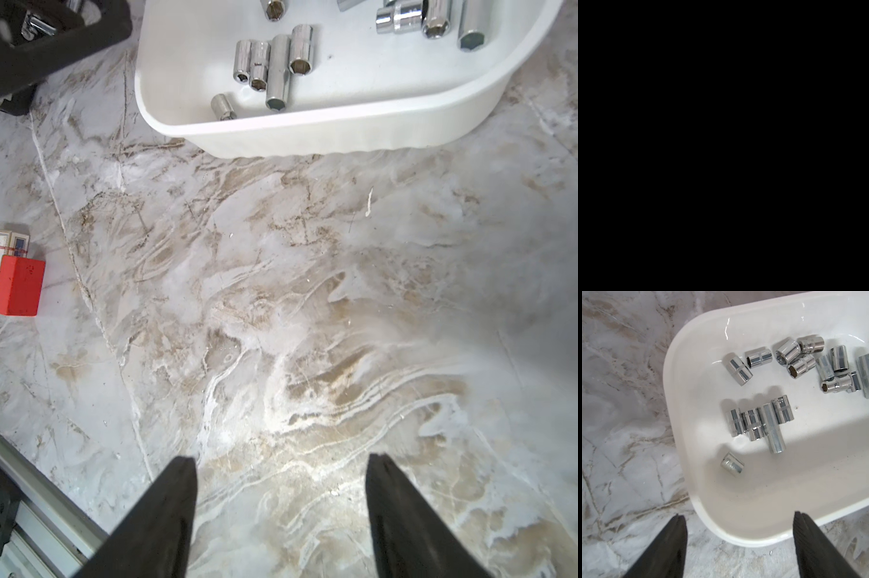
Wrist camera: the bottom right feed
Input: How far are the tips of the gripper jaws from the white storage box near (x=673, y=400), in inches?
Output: 3.4
